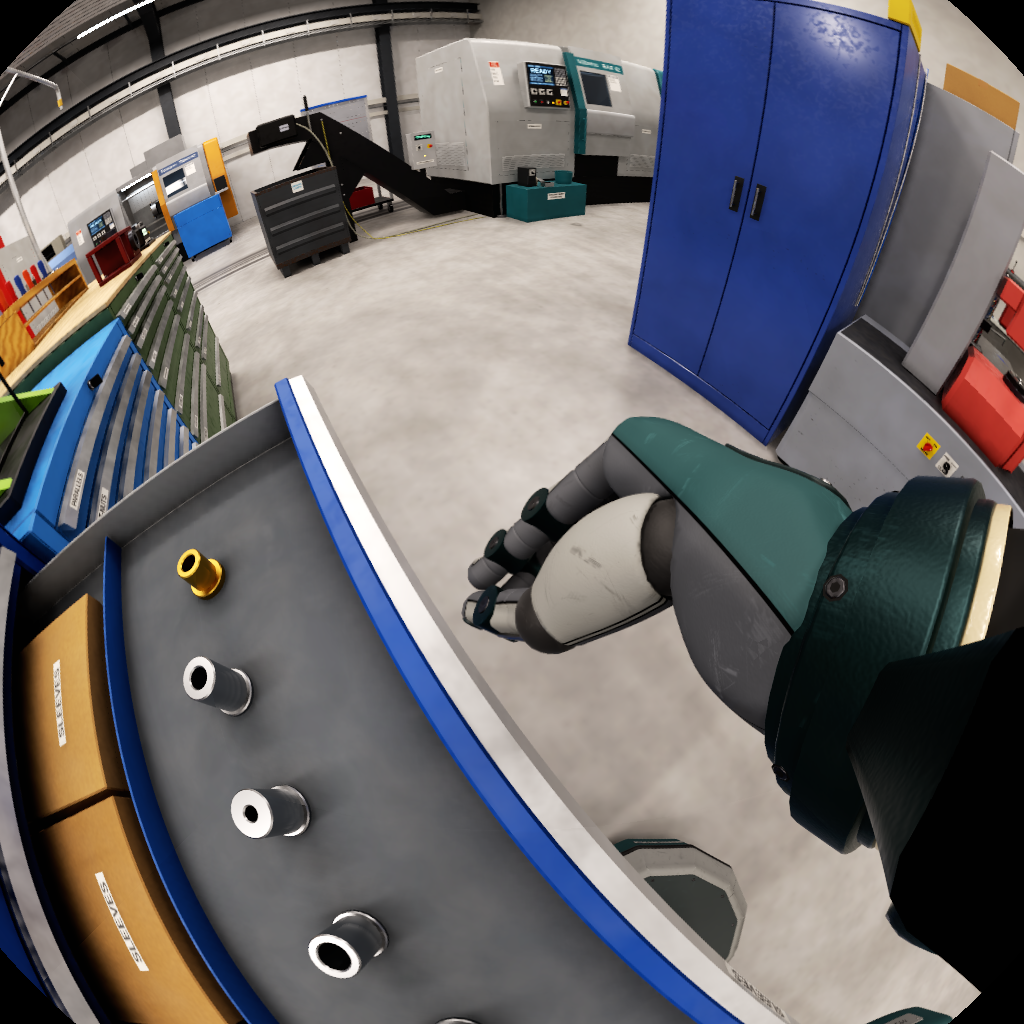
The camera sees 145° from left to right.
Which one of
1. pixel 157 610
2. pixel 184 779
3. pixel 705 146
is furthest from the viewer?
pixel 705 146

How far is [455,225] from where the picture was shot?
3817 mm

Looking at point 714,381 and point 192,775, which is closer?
point 192,775

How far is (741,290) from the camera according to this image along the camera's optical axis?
1.385 metres

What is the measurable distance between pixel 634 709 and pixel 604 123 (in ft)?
19.788

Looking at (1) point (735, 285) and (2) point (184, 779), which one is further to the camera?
(1) point (735, 285)

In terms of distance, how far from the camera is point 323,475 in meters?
0.268

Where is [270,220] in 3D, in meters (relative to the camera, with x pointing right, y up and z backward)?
(-2.345, 2.830, -2.721)

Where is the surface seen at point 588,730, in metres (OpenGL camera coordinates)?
(0.228, -0.650, -1.073)

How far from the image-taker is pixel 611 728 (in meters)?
1.072

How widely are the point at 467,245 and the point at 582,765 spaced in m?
4.088

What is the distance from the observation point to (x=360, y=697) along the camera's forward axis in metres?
0.238

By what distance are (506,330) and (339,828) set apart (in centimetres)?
247.4

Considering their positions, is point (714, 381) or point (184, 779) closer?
point (184, 779)

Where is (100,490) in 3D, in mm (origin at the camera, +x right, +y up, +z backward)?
(-658, 34, -408)

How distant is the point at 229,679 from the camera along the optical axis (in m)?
0.214

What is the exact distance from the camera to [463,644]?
1241 mm

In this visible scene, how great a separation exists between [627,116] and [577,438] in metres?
5.319

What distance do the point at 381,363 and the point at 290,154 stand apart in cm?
1031.4

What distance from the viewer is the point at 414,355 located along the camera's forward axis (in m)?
2.165

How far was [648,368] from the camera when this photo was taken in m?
2.054

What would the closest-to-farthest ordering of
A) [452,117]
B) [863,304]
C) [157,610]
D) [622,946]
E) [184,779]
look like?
[622,946] → [184,779] → [157,610] → [863,304] → [452,117]

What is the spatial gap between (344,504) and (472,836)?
22.8 centimetres
